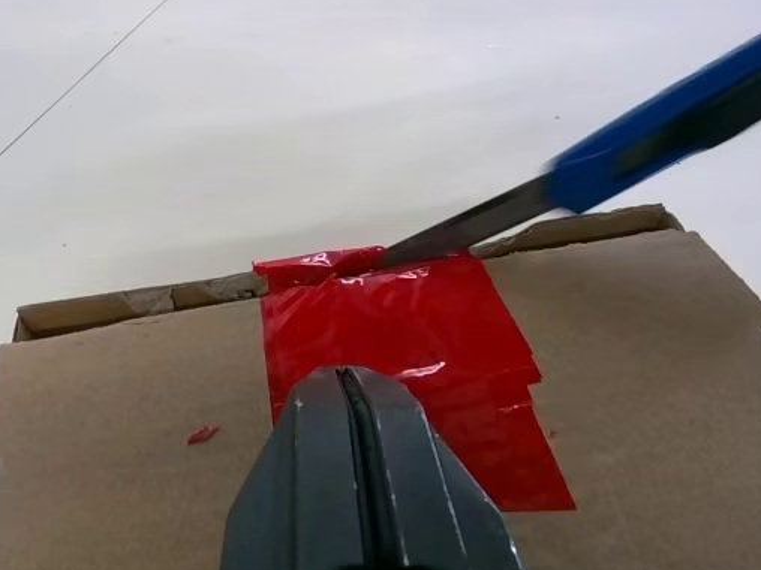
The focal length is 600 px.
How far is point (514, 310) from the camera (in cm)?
11.9
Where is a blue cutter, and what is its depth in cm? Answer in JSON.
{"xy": [730, 95], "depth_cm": 10.2}
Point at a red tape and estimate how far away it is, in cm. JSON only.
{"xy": [430, 326], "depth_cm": 11.6}
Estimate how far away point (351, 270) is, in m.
0.132
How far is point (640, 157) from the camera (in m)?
0.108
